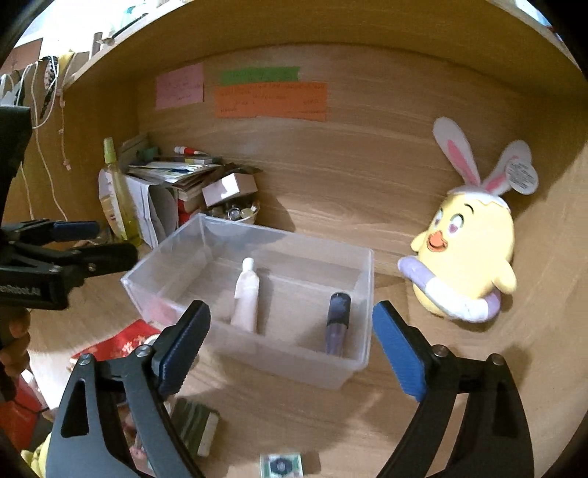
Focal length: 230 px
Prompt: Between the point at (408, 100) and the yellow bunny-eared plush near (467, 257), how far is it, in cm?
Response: 23.5 cm

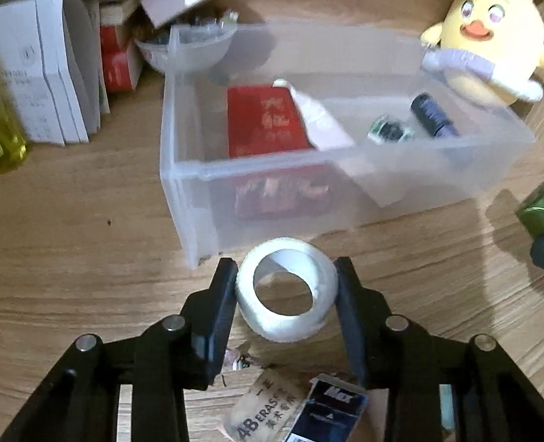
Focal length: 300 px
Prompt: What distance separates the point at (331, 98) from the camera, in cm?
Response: 28.2 cm

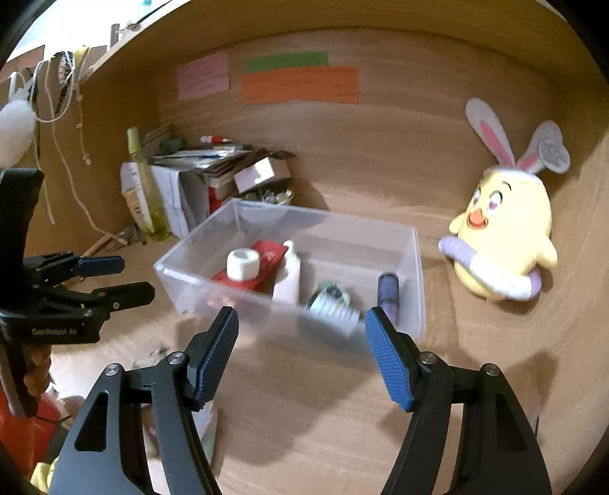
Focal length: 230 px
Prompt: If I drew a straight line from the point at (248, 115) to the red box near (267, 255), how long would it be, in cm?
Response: 27.3 cm

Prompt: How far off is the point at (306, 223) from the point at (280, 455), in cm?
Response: 26.8 cm

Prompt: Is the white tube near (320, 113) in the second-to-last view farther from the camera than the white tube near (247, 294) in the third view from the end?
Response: no

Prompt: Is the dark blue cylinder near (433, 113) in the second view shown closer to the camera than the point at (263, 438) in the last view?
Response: no

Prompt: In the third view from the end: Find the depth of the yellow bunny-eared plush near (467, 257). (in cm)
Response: 19.9 cm

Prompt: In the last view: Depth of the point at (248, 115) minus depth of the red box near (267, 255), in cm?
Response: 6.5 cm

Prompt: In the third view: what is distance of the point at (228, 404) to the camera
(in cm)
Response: 17.5 cm

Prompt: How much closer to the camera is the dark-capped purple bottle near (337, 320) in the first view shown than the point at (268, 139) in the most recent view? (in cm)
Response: 15.2 cm

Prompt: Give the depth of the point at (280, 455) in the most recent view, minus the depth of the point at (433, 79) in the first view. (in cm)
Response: -7.8 cm

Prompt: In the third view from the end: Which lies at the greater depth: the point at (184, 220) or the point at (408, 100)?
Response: the point at (184, 220)

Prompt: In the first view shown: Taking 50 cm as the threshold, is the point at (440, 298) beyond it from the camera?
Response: no

